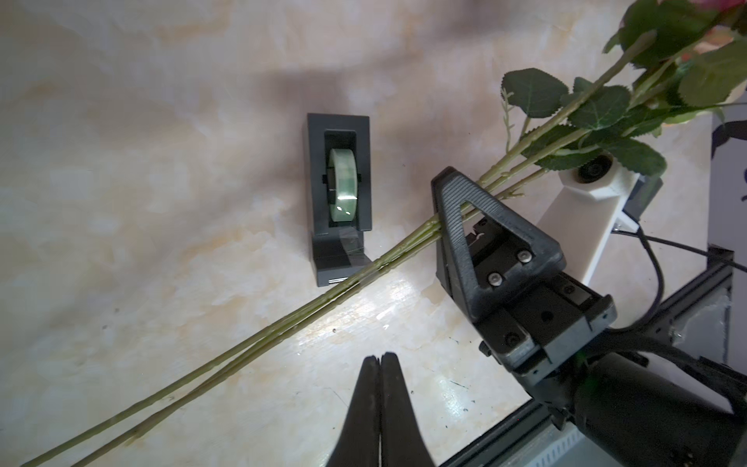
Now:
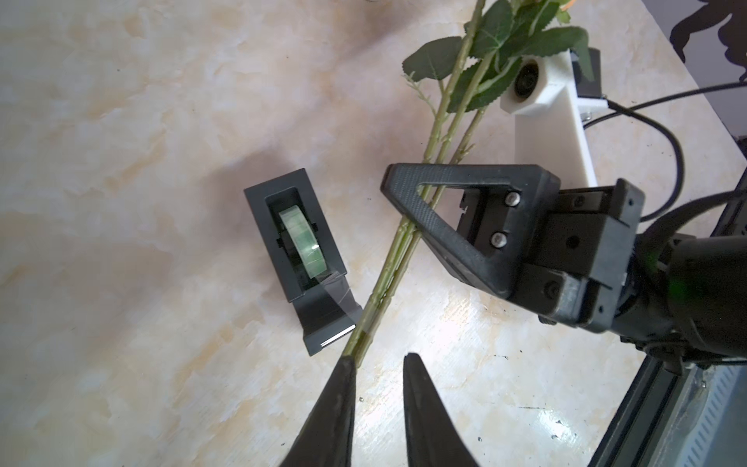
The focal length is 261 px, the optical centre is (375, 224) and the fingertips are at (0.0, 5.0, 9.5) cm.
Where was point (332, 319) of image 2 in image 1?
[340, 264]
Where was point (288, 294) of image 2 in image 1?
[316, 227]
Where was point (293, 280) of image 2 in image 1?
[325, 218]
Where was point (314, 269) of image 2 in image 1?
[343, 214]
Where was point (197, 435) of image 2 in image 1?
[188, 308]
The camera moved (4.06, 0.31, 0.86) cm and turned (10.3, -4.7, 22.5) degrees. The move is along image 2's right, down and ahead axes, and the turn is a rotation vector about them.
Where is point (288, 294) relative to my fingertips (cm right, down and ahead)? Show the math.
Match in image 1: (316, 227)
Lens distortion: small
With the camera's turn undone = (316, 227) rotated by (-10.3, 4.7, -22.5) degrees = (351, 292)
Disparity in x = 351 − 288 = 63 px
Pixels from centre = 351 − 375 = -24 px
Depth = (focal length × move right − pixels from centre × move ahead) / disparity = (261 × 4.06 − (-24) × 0.86) / 63 = (1059.66 − (-20.64)) / 63 = 1080.3 / 63 = 17.1 cm
Right of the camera ≈ -5.7 cm
Down from the camera ≈ 4.2 cm
From the fingertips = (right, down, depth) − fingertips = (-5.7, 4.2, 17.1) − (0.0, 5.0, 9.5) = (-5.7, -0.8, 7.6) cm
Would closing now pinch that exact spot? no
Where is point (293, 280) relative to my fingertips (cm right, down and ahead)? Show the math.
Match in image 1: (325, 218)
Lens distortion: small
With the camera's turn undone = (325, 218) rotated by (-10.3, 4.7, -22.5) degrees = (356, 280)
Disparity in x = 356 − 293 = 63 px
Pixels from centre = 356 − 375 = -19 px
Depth = (focal length × move right − pixels from centre × move ahead) / disparity = (261 × 4.06 − (-19) × 0.86) / 63 = (1059.66 − (-16.34)) / 63 = 1076 / 63 = 17.1 cm
Right of the camera ≈ -5.3 cm
Down from the camera ≈ 3.4 cm
From the fingertips = (right, down, depth) − fingertips = (-5.3, 3.4, 17.1) − (0.0, 5.0, 9.5) = (-5.3, -1.6, 7.6) cm
Would closing now pinch that exact spot? no
